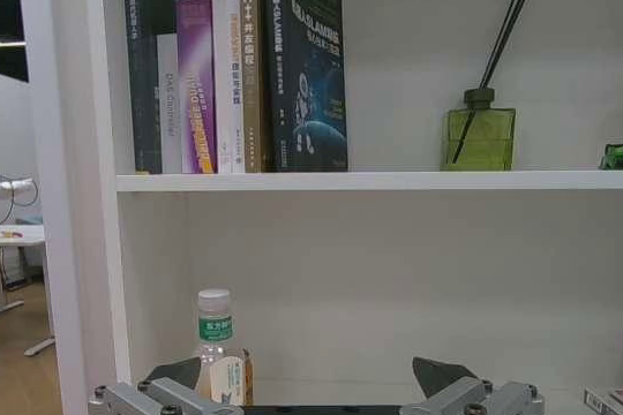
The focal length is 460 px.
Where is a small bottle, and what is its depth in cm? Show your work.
Position in the image: (486, 146)
Opposite edges: (446, 127), (513, 132)
Apparent size = sqrt((513 - 446)^2 + (132 - 127)^2) = 67 px
True size ≈ 9.1 cm
Distance = focal length * true size / apparent size = 460 * 9.1 / 67 = 62.5 cm
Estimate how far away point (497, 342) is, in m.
0.727
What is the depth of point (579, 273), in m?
0.693
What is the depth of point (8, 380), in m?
2.560
